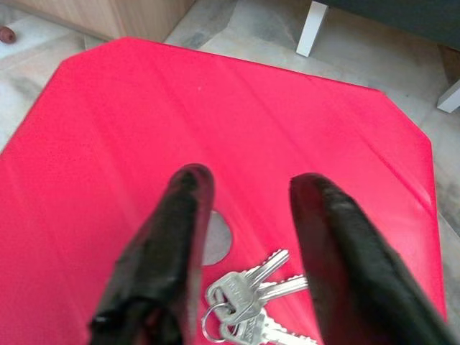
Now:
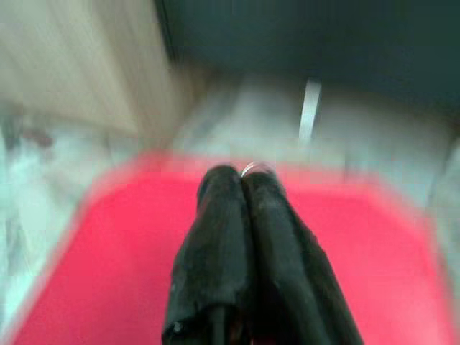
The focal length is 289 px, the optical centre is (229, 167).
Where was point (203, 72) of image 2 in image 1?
out of view
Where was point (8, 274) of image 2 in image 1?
out of view
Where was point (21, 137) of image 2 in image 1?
out of view
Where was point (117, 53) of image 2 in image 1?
out of view
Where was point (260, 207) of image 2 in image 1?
on the gripper
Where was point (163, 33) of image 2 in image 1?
out of view
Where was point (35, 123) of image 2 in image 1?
out of view
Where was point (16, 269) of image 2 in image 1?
out of view
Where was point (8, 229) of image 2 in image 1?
out of view
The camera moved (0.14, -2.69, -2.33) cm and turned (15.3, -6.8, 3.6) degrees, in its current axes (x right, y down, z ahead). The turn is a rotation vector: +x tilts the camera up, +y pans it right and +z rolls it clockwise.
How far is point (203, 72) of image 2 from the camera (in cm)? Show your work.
Match in image 1: out of view, so can't triangulate
Depth ≈ 84.5 cm
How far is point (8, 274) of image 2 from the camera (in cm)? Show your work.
Match in image 1: out of view, so can't triangulate
Depth ≈ 63.1 cm
